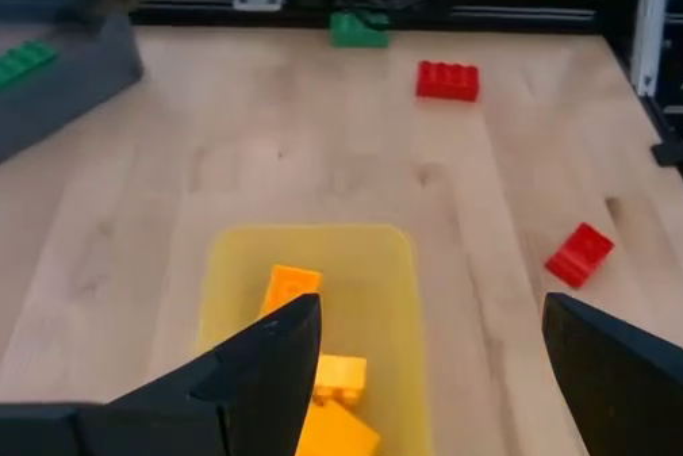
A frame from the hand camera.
How far are the pincers' tips from the green block @ 353,34? Answer: roughly 43.2 centimeters
How far must the end effector travel sideways and vertically to aim directly at the yellow block @ 338,441? Answer: About 4.0 centimeters to the left and 13.0 centimeters down.
Compute the lateral displacement of the green two-by-four studded brick @ 7,68 from the center of the fingertips. Answer: For the green two-by-four studded brick @ 7,68: 31.2 centimeters to the left.
Measure the sideways offset of the yellow bin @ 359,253 from the jaws. Answer: My estimate is 3.3 centimeters to the left.
Which one, up or down in the camera frame, makes the tool point straight at the green two-by-four studded brick @ 7,68? Answer: Direction: up.
47 centimeters forward along the gripper axis — would that still leave it short of the yellow bin? (Y/N) Answer: N
